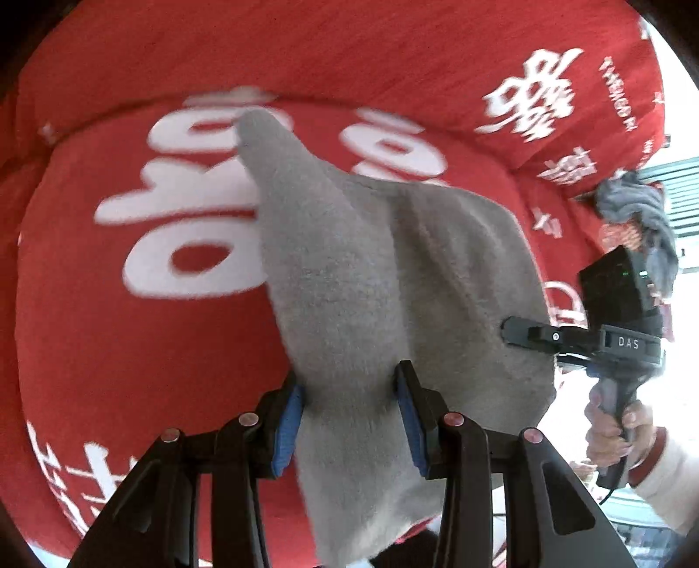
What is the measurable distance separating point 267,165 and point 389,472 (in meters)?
0.179

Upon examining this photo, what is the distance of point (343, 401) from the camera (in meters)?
0.119

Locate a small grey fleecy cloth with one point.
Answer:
(371,271)

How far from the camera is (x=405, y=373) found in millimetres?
112

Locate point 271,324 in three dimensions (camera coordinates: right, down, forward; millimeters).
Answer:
(-54, 19, 179)

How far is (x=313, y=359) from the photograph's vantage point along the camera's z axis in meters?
0.121

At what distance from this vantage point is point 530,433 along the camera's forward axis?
63 millimetres

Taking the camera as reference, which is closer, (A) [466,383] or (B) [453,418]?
(B) [453,418]

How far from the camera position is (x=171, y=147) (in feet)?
0.566

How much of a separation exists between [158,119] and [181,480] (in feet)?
0.942

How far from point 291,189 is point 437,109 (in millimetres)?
277

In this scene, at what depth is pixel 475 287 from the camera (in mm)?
173

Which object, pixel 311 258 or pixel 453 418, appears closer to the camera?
pixel 453 418

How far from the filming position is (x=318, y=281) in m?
0.127

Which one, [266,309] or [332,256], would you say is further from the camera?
[266,309]

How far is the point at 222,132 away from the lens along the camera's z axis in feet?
0.629

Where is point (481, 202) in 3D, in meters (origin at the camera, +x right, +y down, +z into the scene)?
(0.111, -0.080, 0.199)

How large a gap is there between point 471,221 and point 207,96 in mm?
280

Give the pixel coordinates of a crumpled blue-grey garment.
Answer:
[633, 209]
